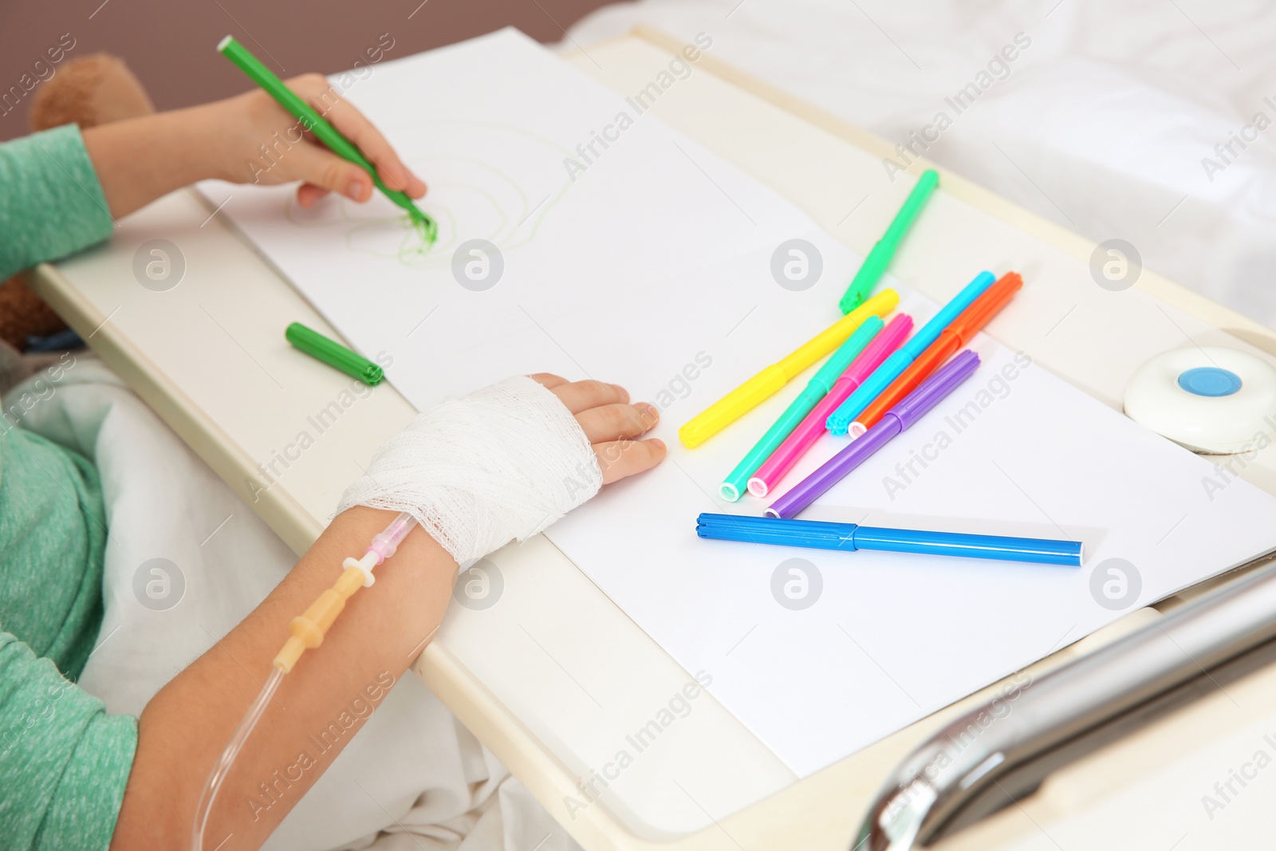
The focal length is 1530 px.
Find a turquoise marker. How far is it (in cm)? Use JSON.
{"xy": [801, 407], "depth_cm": 58.5}
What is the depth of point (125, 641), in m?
0.598
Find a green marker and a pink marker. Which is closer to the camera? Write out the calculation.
Green marker: pixel (319, 128), depth ≈ 71.2 cm
Pink marker: pixel (829, 406), depth ≈ 58.4 cm
Compare the depths: 58.4 < 71.2
Answer: pink marker
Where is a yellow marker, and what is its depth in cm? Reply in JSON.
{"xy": [782, 372], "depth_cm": 60.5}
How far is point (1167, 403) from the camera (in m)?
0.573
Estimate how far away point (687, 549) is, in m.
0.543
